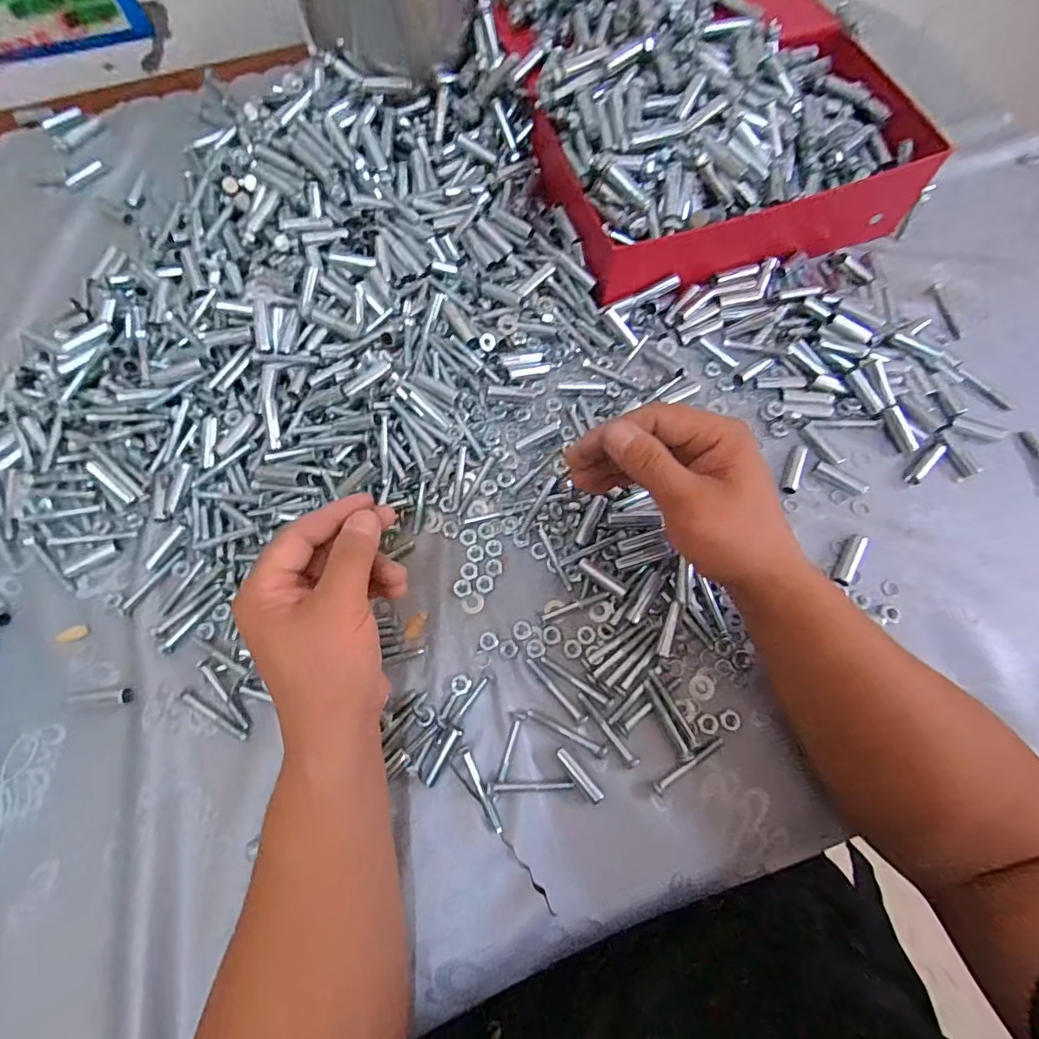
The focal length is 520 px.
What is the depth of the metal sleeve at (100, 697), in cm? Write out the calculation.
Opposite edges: (68, 696), (134, 695)
Physical size ≈ 4.5 cm
Apparent size = √((134 - 68)² + (696 - 695)²) = 66 px
Distance = focal length × physical size / apparent size = 520 × 4.5 / 66 = 35.5 cm
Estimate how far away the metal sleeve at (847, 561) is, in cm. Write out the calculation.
Opposite edges: (858, 534), (840, 587)
Physical size ≈ 4.1 cm
Apparent size = √((858 - 840)² + (587 - 534)²) = 56 px
Distance = focal length × physical size / apparent size = 520 × 4.1 / 56 = 38.1 cm
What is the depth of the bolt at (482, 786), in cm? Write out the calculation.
Opposite edges: (460, 749), (503, 833)
Physical size ≈ 6.1 cm
Apparent size = √((503 - 460)² + (833 - 749)²) = 94 px
Distance = focal length × physical size / apparent size = 520 × 6.1 / 94 = 33.7 cm
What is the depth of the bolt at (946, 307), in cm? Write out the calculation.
Opposite edges: (933, 283), (958, 340)
Physical size ≈ 5.5 cm
Apparent size = √((958 - 933)² + (340 - 283)²) = 62 px
Distance = focal length × physical size / apparent size = 520 × 5.5 / 62 = 46.1 cm
